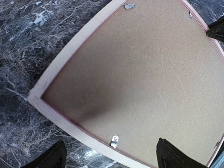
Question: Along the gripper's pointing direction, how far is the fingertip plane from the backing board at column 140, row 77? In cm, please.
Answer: 9.3 centimetres

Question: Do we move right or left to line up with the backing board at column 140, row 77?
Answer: right

